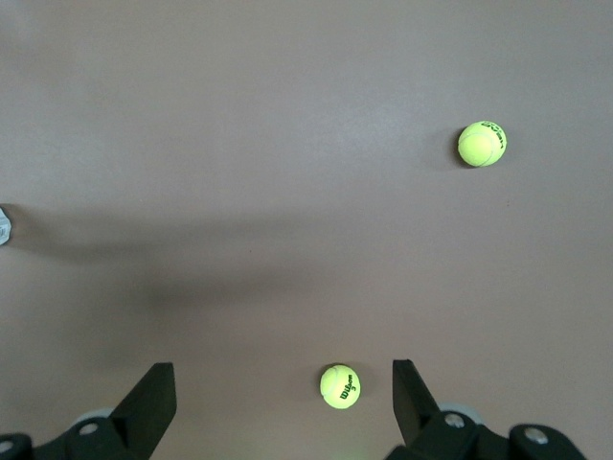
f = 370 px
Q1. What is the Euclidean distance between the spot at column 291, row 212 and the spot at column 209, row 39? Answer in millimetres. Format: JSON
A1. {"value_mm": 293}

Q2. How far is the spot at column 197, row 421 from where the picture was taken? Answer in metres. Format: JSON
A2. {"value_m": 0.682}

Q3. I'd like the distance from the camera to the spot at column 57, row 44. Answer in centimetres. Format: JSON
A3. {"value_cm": 56.4}

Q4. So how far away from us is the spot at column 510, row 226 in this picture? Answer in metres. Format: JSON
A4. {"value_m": 0.608}

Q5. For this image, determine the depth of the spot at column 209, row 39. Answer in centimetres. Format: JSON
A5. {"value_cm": 56.2}

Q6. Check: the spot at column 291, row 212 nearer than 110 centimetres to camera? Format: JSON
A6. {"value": true}

